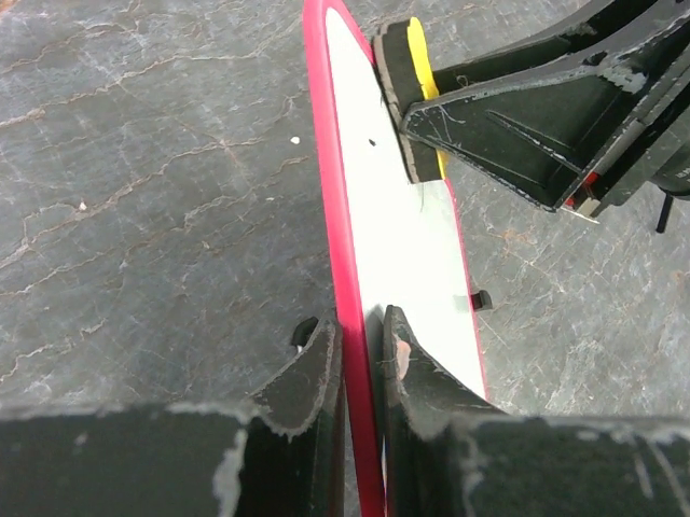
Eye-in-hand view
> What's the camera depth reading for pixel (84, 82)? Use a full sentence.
The estimated depth of pixel (84, 82) from the camera is 323 mm.
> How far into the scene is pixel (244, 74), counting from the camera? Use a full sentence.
Seen from the camera, pixel (244, 74) lies at a depth of 369 mm.
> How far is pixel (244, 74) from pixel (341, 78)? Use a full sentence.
Pixel (244, 74) and pixel (341, 78) are 252 mm apart.
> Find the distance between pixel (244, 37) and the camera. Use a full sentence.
The camera is separated from pixel (244, 37) by 376 mm.
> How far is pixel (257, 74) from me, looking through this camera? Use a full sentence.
Along the camera's viewing axis, pixel (257, 74) is 373 mm out.
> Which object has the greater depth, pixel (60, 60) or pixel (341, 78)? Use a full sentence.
Ranking pixel (60, 60) and pixel (341, 78) by depth, the farther comes out as pixel (60, 60).
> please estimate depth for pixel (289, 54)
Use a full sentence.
The depth of pixel (289, 54) is 388 mm.
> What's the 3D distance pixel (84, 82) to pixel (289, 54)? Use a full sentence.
Taking depth into account, pixel (84, 82) and pixel (289, 54) are 153 mm apart.
